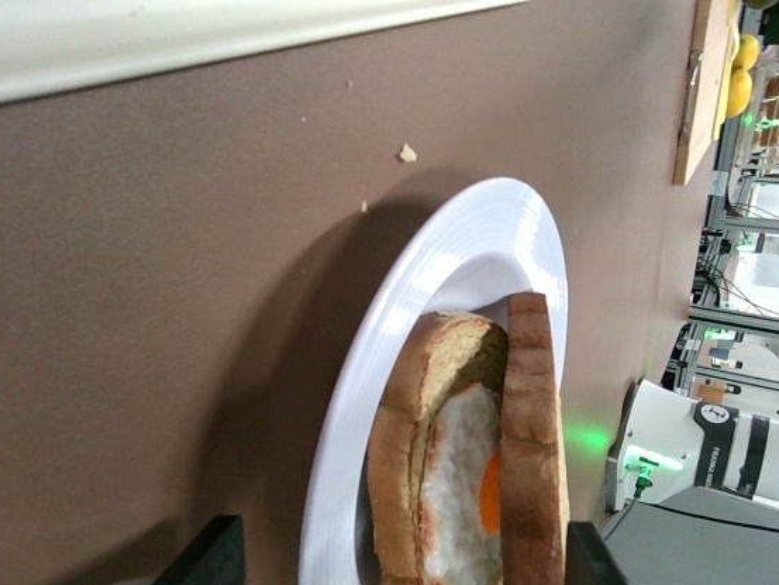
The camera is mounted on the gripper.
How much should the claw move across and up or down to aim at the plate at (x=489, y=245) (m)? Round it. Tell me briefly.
0.03 m right and 0.10 m up, roughly.
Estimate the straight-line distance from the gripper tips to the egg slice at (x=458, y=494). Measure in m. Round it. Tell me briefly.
Around 0.04 m, I'd say.
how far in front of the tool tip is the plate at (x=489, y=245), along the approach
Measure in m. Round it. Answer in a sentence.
It's 0.06 m.
